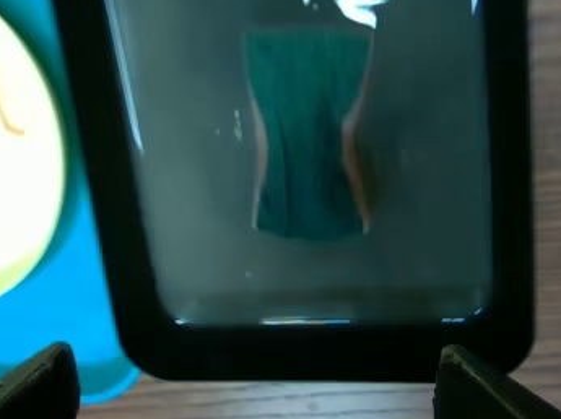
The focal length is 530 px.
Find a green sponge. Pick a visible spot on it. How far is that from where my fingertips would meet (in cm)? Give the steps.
Where the fingertips would meet: at (252, 373), depth ≈ 9.5 cm
Green sponge: at (303, 60), depth ≈ 21.6 cm
Ahead = object depth - fingertip depth = 21.6 - 9.5 = 12.1 cm
Right of the fingertips ≈ 2.0 cm
Down from the fingertips ≈ -8.3 cm
Distance = √(ahead² + right² + down²) = √(12.1² + 2.0² + (-8.3)²) = 14.8 cm
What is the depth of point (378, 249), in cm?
25.8
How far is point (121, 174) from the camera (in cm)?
26.2
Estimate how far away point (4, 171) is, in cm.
28.6
